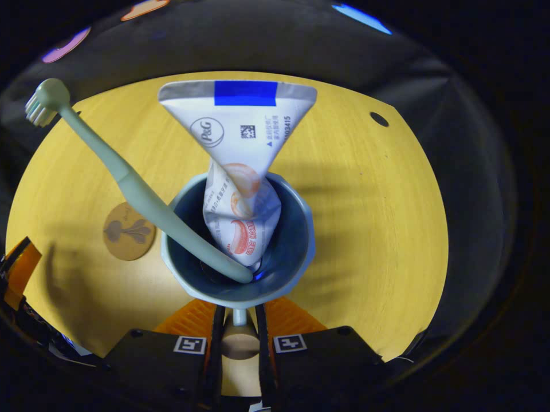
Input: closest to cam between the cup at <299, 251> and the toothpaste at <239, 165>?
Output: toothpaste
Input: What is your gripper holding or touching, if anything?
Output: The handle of the blue cup
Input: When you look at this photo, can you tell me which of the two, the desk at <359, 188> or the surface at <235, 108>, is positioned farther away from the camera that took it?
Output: desk at <359, 188>
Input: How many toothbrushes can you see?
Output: I can see one toothbrush.
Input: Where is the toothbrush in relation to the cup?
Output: The toothbrush is standing in the cup, leaning out over its rim.
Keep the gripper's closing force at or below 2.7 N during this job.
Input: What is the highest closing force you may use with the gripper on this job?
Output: The highest closing force I may use is 2.7 N.
